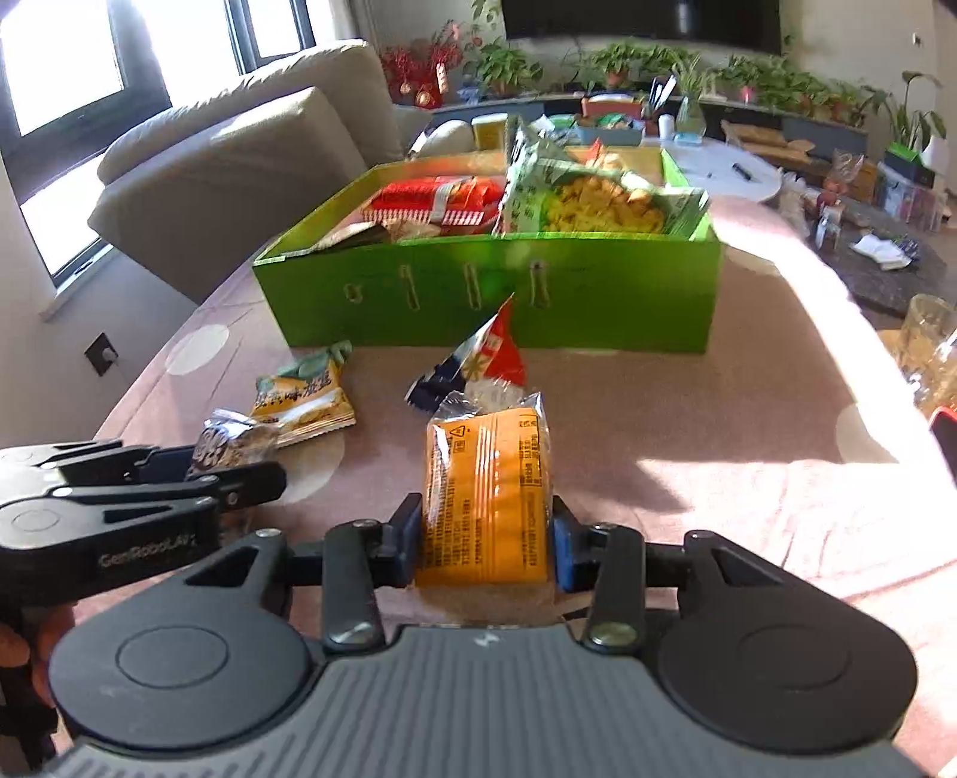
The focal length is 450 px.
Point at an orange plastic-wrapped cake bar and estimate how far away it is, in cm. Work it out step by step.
Position in the image: (488, 497)
Edge pixels: (425, 482), (551, 486)
Size in the image = sqrt((551 - 425)^2 + (486 - 482)^2) = 126 px
Actual size ≈ 3.7 cm
Depth = focal length * actual size / size in the image = 450 * 3.7 / 126 = 13.2 cm
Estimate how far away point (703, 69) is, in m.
1.720
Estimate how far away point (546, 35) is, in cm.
179.6
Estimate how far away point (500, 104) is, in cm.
196.8
